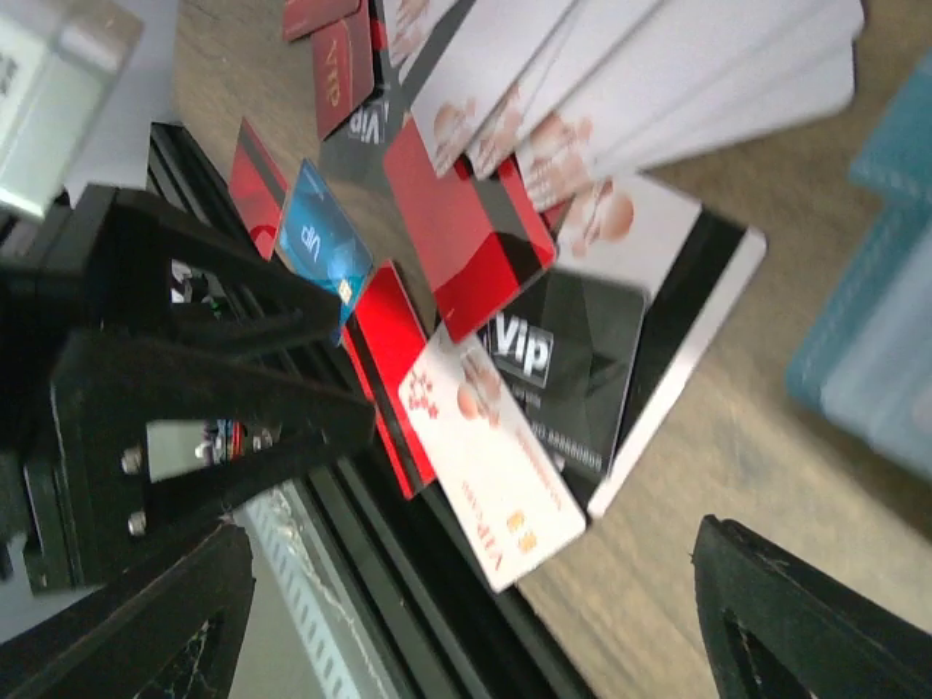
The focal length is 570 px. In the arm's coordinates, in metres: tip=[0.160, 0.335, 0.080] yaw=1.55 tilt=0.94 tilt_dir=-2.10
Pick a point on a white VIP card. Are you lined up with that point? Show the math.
White VIP card: pixel (516, 510)
Where the gripper would land if lowered straight down: (686, 485)
Error right in the picture: about -0.058 m
Error up in the picture: about -0.020 m
Picture right, in the arm's axes = (cos(yaw), sin(yaw)) = (cos(1.55), sin(1.55)) = (0.021, 1.000)
Picture up, in the arm's axes = (-sin(yaw), cos(yaw)) = (-1.000, 0.021)
Move = error right * picture right + error up * picture up = -0.058 * (0.021, 1.000) + (-0.020) * (-1.000, 0.021) = (0.019, -0.058) m
Goal = tip + move = (0.160, 0.335) + (0.019, -0.058) = (0.179, 0.277) m
Length of the move = sqrt(0.019^2 + (-0.058)^2) = 0.061 m
Lined up (within 0.02 m)? 0.061 >= 0.02, so no
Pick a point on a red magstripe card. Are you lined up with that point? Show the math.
Red magstripe card: pixel (383, 335)
Where the gripper would land if lowered straight down: (686, 485)
Error right in the picture: about -0.134 m
Error up in the picture: about 0.036 m
Picture right, in the arm's axes = (cos(yaw), sin(yaw)) = (cos(1.55), sin(1.55)) = (0.021, 1.000)
Picture up, in the arm's axes = (-sin(yaw), cos(yaw)) = (-1.000, 0.021)
Move = error right * picture right + error up * picture up = -0.134 * (0.021, 1.000) + 0.036 * (-1.000, 0.021) = (-0.039, -0.133) m
Goal = tip + move = (0.160, 0.335) + (-0.039, -0.133) = (0.121, 0.202) m
Length of the move = sqrt((-0.039)^2 + (-0.133)^2) = 0.139 m
Lined up (within 0.02 m)? 0.139 >= 0.02, so no
